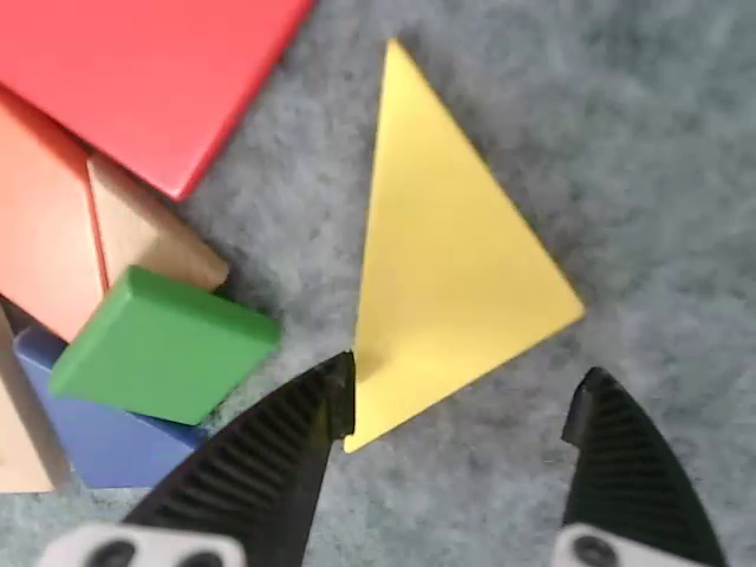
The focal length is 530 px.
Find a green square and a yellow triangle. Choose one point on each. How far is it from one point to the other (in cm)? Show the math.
Green square: at (167, 347), depth ≈ 12.0 cm
Yellow triangle: at (463, 289), depth ≈ 12.1 cm
Offset in the image plane ≈ 6.7 cm
Depth offset = 12.1 - 12.0 = 0.1 cm
Total distance = √(offset in the image plane² + depth offset²) = √(6.7² + 0.1²) = 6.7 cm
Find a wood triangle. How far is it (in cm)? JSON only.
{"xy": [32, 460], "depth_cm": 14.3}
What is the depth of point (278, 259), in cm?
12.5
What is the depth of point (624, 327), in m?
0.128
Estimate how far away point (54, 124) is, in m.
0.115
